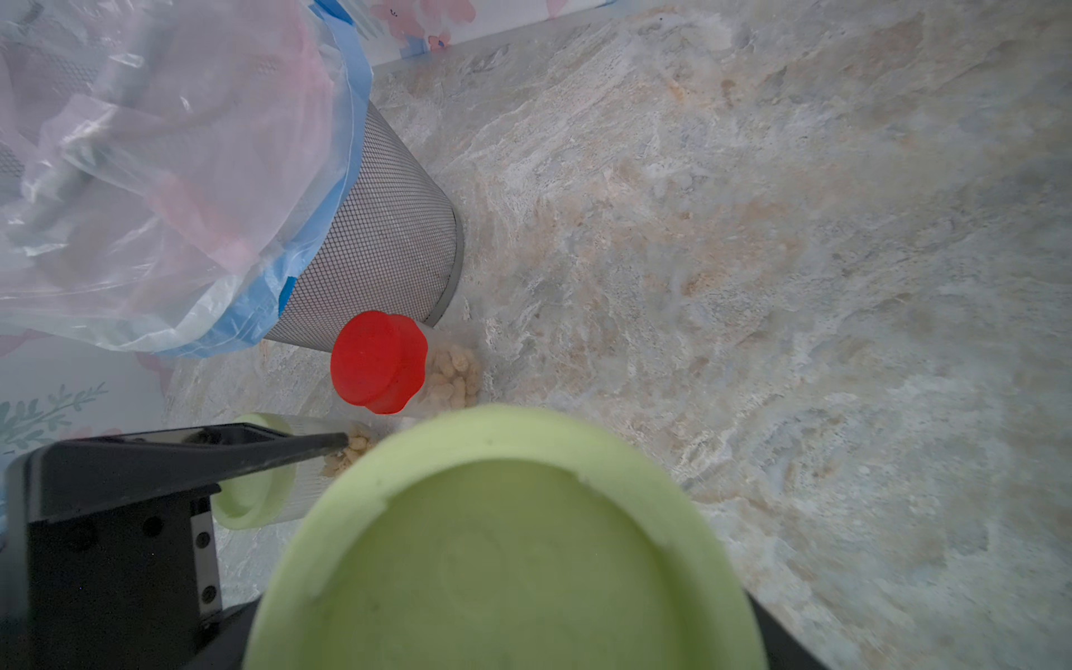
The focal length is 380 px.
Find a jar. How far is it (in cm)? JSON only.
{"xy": [403, 371], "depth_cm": 26.3}
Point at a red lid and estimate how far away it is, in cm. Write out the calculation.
Location: (381, 345)
Edge pixels: (331, 356), (424, 368)
Apparent span = sqrt((424 - 331)**2 + (368 - 356)**2) = 94 px
Actual span ~ 7.1 cm
Distance = focal length * actual span / apparent span = 380 * 7.1 / 94 = 28.7 cm
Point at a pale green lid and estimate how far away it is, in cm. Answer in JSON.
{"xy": [403, 564], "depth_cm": 6.9}
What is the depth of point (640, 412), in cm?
30.9
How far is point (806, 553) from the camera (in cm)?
25.0
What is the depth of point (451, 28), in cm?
50.6
